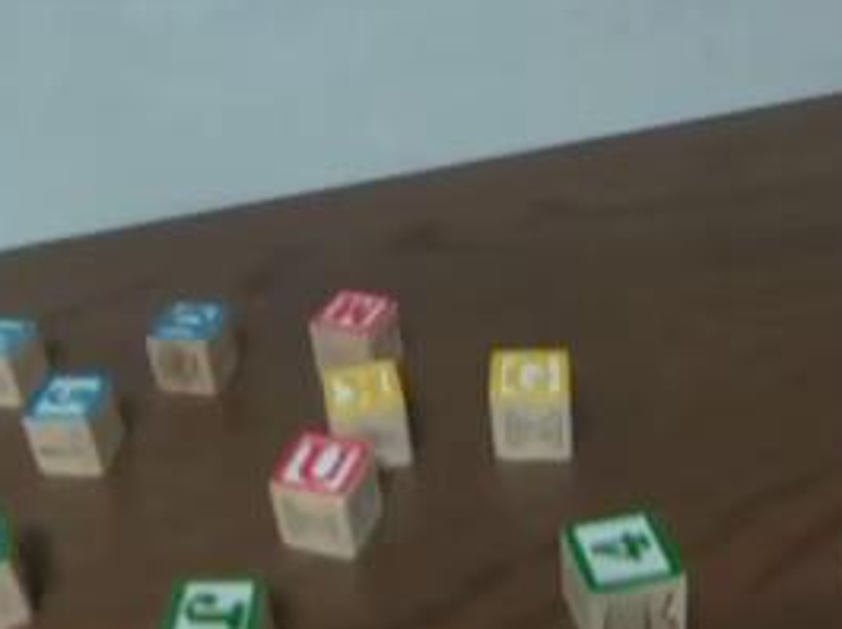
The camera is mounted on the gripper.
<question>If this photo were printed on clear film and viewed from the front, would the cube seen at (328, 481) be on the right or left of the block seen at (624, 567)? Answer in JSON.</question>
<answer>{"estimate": "left"}</answer>
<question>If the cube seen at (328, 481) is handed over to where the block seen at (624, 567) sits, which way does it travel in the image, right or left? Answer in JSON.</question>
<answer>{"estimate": "right"}</answer>
